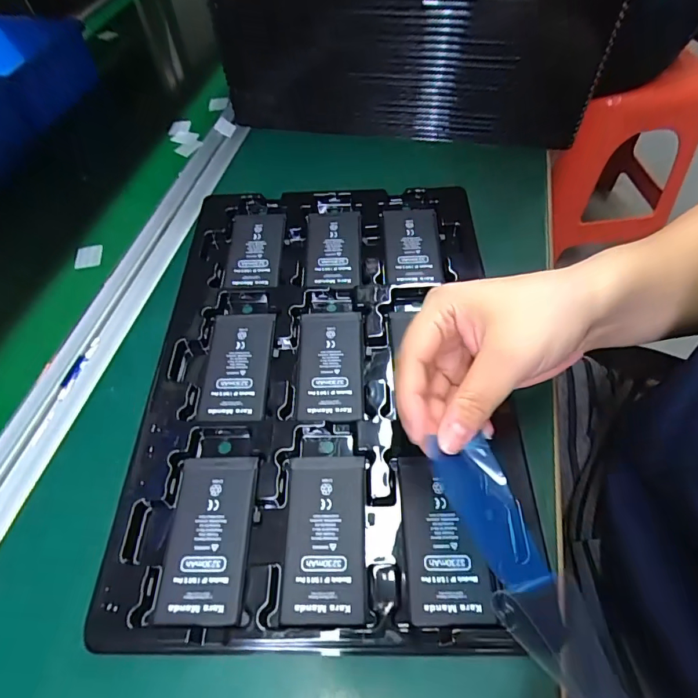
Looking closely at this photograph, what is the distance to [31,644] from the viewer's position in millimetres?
227

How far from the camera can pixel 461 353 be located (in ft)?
0.851

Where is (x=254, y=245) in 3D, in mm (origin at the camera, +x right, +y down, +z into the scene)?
(-77, -84, 374)

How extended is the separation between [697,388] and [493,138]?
1.003ft

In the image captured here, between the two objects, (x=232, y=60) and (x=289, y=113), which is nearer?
(x=232, y=60)

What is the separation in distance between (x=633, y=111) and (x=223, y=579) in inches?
44.60

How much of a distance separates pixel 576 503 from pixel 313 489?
0.704 ft

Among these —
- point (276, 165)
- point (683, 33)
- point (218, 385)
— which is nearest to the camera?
point (218, 385)

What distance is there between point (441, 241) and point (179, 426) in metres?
0.239

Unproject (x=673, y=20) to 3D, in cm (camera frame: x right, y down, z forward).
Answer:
(57.2, -57.9, 81.3)

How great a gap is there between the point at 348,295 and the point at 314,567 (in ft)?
0.615

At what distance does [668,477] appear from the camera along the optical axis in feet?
0.781

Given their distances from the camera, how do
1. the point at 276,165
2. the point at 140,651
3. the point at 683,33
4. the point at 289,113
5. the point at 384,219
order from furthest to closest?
the point at 683,33 → the point at 289,113 → the point at 276,165 → the point at 384,219 → the point at 140,651

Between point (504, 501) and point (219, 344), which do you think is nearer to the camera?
point (504, 501)

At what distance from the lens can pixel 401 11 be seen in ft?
1.251

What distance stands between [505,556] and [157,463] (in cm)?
19.8

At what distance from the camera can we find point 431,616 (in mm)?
224

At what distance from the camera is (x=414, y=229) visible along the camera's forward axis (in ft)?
1.235

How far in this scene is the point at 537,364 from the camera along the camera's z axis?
22.4 centimetres

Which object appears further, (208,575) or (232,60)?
(232,60)

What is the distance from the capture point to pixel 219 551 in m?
0.245

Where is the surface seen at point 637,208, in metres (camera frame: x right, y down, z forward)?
(0.851, -0.414, 1.359)

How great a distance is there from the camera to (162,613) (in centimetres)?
22.9
